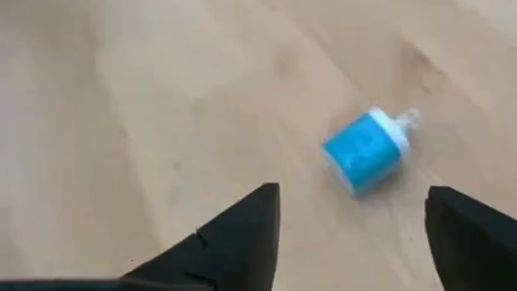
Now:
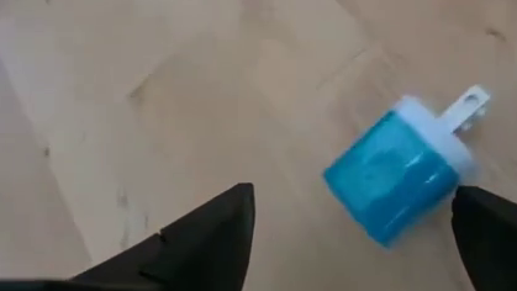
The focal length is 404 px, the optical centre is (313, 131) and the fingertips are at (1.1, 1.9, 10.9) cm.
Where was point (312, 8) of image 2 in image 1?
[320, 66]
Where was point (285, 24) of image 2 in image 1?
[302, 73]
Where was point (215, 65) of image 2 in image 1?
[253, 91]
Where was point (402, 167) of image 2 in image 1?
[371, 142]
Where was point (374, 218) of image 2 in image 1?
[353, 167]
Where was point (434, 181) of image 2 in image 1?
[386, 150]
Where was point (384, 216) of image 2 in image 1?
[358, 166]
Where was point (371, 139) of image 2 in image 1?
[355, 128]
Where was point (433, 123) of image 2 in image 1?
[389, 123]
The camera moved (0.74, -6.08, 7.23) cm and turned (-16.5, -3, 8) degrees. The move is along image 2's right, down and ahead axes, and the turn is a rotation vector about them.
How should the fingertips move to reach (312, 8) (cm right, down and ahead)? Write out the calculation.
Match in image 1: (320, 66)
Lens distortion: small
Without the rotation = (320, 66) rotated by (16.5, 3, -8) degrees = (324, -65)
Disparity in y = -65 - 8 = -73 px
Pixels from centre = -65 - 131 = -196 px
Depth = (focal length * move down - pixels from centre * move ahead) / disparity = (404 * (-6.08) - (-196) * 7.23) / (-73) = (-2456.32 - (-1417.08)) / (-73) = -1039.24 / (-73) = 14.2 cm
Right of the camera = (x - centre x) * depth / focal length = (312 - 313) * 14.2 / 404 = 0.0 cm
Down from the camera = (y - centre y) * depth / focal length = (8 - 131) * 14.2 / 404 = -4.3 cm
Offset = (right, down, depth) - fingertips = (0.0, -4.3, 14.2) - (1.1, 1.9, 10.9) = (-1.1, -6.2, 3.3) cm
If I closed now, would that point be between the fingertips? no
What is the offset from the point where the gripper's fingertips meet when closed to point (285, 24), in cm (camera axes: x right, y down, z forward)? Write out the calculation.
Match in image 1: (302, 73)
Lens distortion: small
Without the rotation = (302, 73) rotated by (16.5, 3, -8) degrees = (306, -53)
Disparity in y = -53 - 24 = -77 px
Pixels from centre = -53 - 131 = -184 px
Depth = (focal length * move down - pixels from centre * move ahead) / disparity = (404 * (-6.08) - (-184) * 7.23) / (-77) = (-2456.32 - (-1330.32)) / (-77) = -1126 / (-77) = 14.6 cm
Right of the camera = (x - centre x) * depth / focal length = (285 - 313) * 14.6 / 404 = -1.0 cm
Down from the camera = (y - centre y) * depth / focal length = (24 - 131) * 14.6 / 404 = -3.9 cm
Offset = (right, down, depth) - fingertips = (-1.0, -3.9, 14.6) - (1.1, 1.9, 10.9) = (-2.1, -5.8, 3.7) cm
If I closed now, would that point be between the fingertips? no
